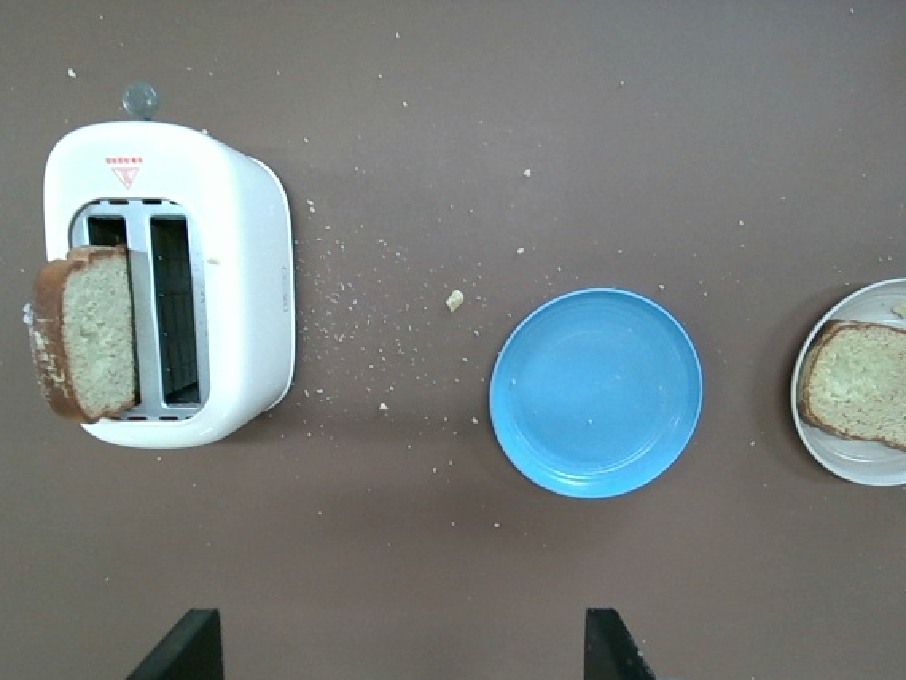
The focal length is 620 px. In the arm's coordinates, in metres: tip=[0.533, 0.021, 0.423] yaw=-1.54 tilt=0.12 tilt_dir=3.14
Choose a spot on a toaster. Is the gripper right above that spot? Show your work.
Toaster: pixel (196, 211)
Where the gripper would land: (435, 361)
Error right in the picture ≈ -0.152 m
Error up in the picture ≈ 0.129 m
Picture right, in the arm's axes = (cos(yaw), sin(yaw)) = (cos(-1.54), sin(-1.54)) = (0.031, -1.000)
Picture up, in the arm's axes = (-sin(yaw), cos(yaw)) = (1.000, 0.031)
Move = error right · picture right + error up · picture up = -0.152 · (0.031, -1.000) + 0.129 · (1.000, 0.031) = (0.124, 0.156) m
Target = tip + move = (0.533, 0.021) + (0.124, 0.156) = (0.657, 0.177) m
Distance to move = √(0.124² + 0.156²) = 0.199 m
Lined up (within 0.02 m)? 0.199 ≥ 0.02, so no
